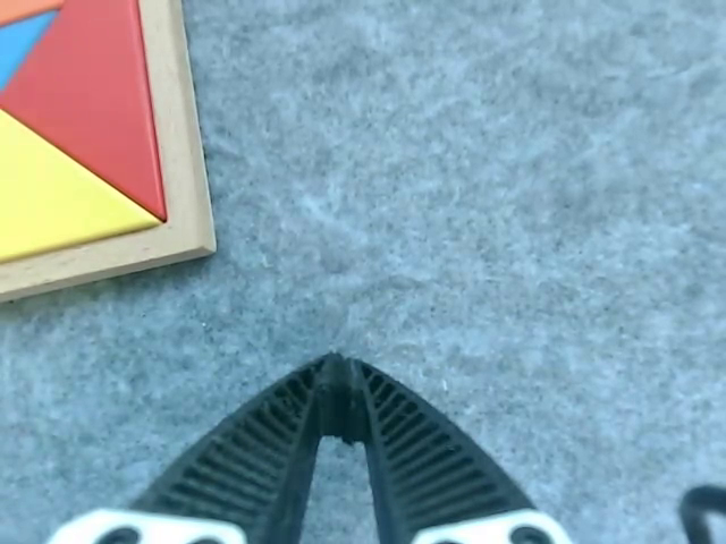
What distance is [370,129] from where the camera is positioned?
144 millimetres

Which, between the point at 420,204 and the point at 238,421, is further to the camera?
the point at 420,204

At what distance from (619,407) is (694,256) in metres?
0.04

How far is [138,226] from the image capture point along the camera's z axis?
5.47 inches

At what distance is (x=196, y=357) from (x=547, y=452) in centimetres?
9.5

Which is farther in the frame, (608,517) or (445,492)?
(608,517)

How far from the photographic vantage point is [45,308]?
0.15m

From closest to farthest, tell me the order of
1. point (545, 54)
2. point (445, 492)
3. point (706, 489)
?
point (445, 492)
point (706, 489)
point (545, 54)

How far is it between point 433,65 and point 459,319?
72mm

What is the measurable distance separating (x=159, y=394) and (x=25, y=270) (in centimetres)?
5.1

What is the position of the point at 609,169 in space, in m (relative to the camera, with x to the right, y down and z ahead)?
(0.061, -0.027, 0.134)

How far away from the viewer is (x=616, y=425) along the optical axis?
12.5 centimetres

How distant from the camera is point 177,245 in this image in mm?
138

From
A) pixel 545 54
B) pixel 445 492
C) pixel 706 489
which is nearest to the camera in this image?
pixel 445 492

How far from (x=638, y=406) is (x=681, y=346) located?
18mm

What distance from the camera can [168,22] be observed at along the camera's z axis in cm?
14.9

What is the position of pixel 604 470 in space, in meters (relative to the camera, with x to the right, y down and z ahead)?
(0.055, 0.048, 0.124)

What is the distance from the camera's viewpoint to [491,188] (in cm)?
13.7

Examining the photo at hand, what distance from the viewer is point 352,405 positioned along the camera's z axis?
4.55 inches

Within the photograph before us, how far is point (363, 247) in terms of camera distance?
140 millimetres

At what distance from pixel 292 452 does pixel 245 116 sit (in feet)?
0.33

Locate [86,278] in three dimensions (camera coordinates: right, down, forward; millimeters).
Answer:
(-81, 2, 144)
